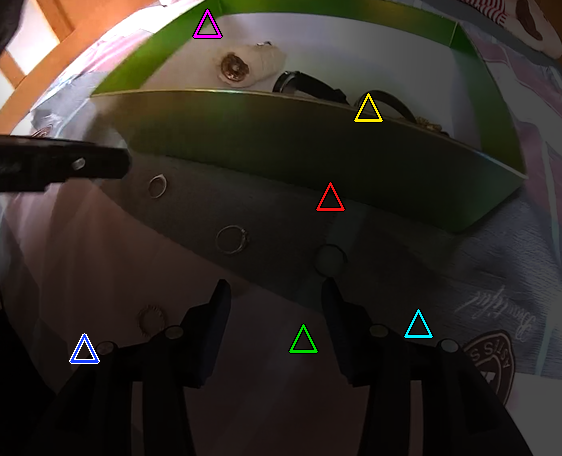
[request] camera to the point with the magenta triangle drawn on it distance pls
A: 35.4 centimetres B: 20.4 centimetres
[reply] B: 20.4 centimetres
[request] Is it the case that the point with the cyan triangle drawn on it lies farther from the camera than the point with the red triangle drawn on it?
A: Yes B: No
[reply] B: No
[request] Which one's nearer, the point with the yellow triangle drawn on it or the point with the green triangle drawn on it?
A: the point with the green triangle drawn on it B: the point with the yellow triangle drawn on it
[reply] A: the point with the green triangle drawn on it
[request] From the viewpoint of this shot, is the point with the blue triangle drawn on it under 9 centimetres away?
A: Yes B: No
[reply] B: No
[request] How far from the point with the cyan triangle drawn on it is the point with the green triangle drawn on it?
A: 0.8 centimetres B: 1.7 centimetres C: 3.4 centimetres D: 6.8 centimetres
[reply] D: 6.8 centimetres
